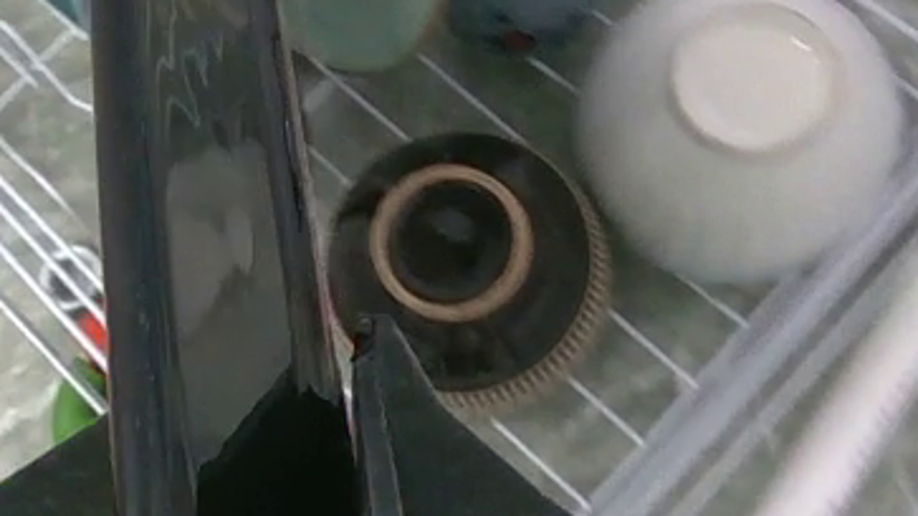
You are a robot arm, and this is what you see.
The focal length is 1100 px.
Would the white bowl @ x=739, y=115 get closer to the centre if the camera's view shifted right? yes
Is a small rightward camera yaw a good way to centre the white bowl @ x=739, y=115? yes
